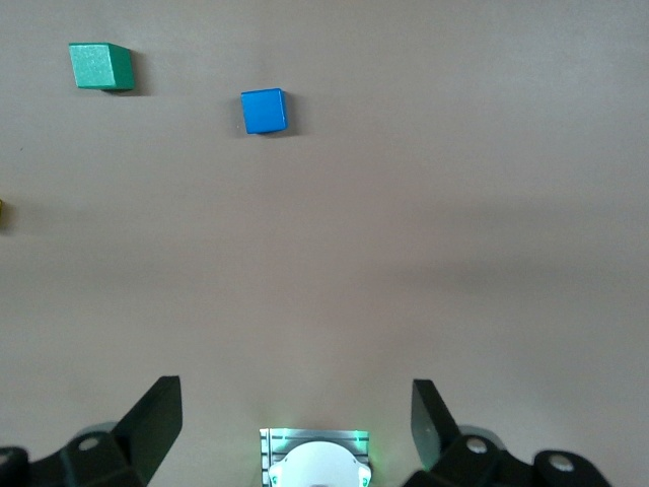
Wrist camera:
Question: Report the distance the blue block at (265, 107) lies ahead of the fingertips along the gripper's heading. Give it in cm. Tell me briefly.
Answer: Approx. 30.5cm.

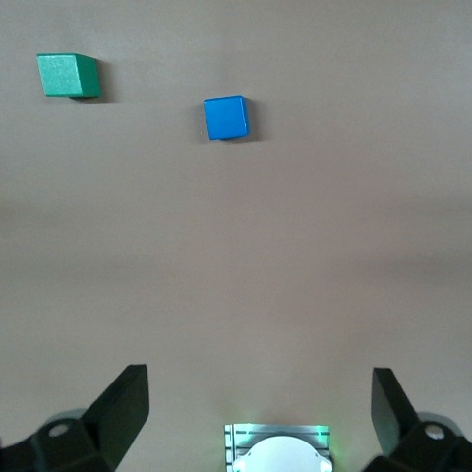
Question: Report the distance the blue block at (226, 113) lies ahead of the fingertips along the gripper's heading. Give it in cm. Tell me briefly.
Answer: Approx. 31.2cm.

